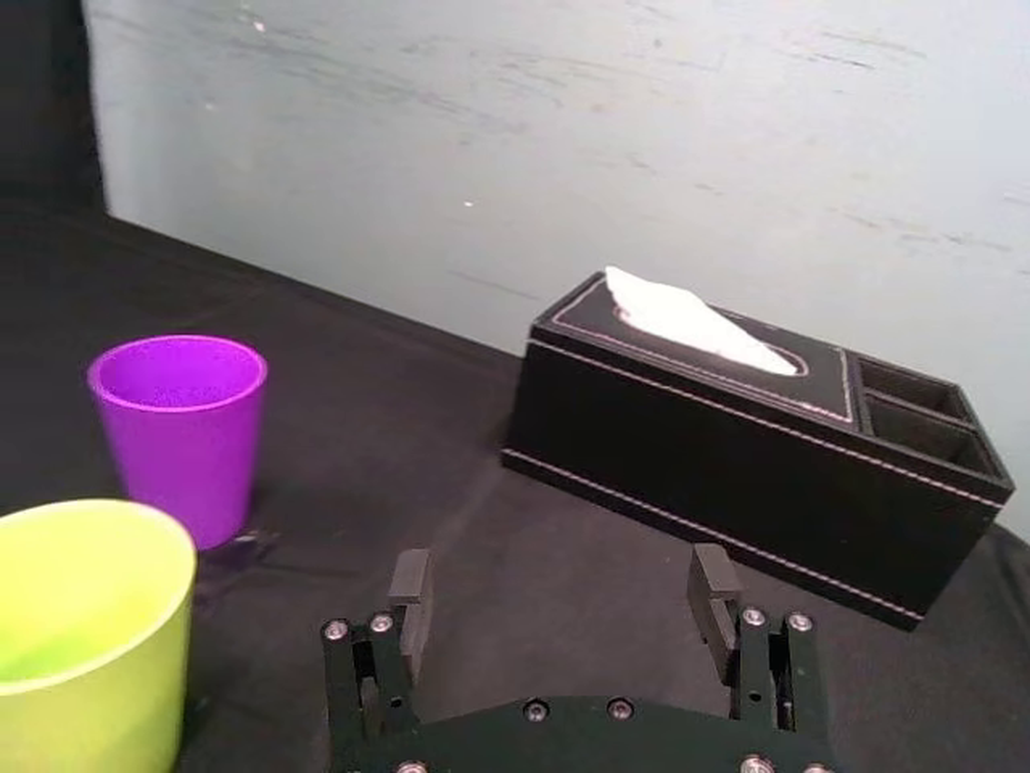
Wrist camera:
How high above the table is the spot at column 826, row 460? Its height is 0.078 m.
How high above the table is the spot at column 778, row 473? Its height is 0.062 m.
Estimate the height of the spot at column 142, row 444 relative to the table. Its height is 0.064 m.
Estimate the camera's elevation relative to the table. The camera is at 0.223 m.
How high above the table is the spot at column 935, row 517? Its height is 0.069 m.
